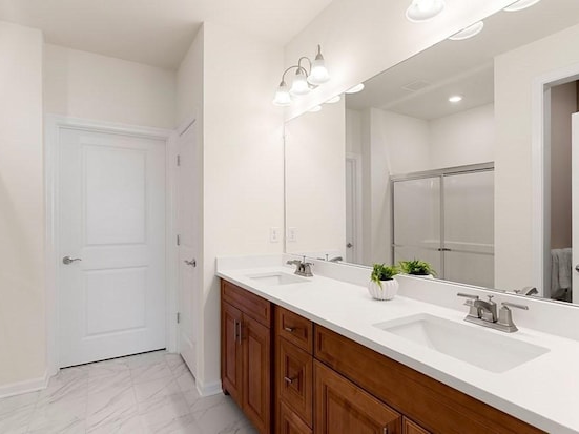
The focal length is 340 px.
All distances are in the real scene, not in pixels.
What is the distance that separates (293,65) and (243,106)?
512 mm

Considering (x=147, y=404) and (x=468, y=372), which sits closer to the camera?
(x=468, y=372)

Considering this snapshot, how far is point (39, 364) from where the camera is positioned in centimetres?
251

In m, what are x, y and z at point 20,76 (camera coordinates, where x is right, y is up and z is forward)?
(-1.95, 1.02, 2.48)

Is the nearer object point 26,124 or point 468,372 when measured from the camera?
point 468,372

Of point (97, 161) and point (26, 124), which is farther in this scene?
point (97, 161)

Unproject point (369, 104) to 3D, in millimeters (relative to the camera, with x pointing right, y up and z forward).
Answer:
(462, 651, 1970)

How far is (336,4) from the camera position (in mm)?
2152

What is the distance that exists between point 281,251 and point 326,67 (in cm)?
138

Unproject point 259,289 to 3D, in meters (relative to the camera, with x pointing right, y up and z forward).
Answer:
(-0.16, -0.38, 1.81)

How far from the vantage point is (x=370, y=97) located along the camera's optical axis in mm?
1957

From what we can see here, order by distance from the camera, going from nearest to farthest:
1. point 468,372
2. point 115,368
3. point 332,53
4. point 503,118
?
point 468,372
point 503,118
point 332,53
point 115,368

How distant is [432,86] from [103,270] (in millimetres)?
2901

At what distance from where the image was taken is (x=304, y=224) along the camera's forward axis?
253 cm

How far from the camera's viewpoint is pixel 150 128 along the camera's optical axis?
312 cm

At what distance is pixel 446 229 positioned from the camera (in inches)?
61.9

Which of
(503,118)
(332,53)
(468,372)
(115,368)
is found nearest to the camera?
(468,372)

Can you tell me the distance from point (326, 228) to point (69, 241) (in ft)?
7.12

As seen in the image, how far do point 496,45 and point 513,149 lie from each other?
422mm

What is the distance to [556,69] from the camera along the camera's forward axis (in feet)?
3.75

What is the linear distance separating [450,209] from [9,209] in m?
2.88

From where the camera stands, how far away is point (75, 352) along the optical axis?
2874mm

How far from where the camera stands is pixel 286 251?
106 inches
